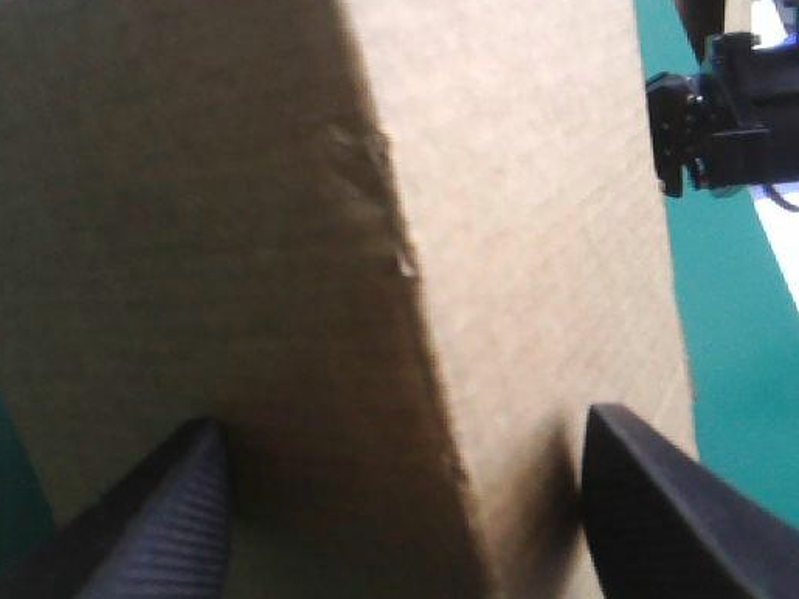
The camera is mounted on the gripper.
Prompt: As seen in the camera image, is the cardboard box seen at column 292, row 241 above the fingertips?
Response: yes

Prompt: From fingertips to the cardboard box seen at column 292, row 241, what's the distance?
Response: roughly 1.7 inches

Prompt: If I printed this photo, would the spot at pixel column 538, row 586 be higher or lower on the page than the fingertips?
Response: lower

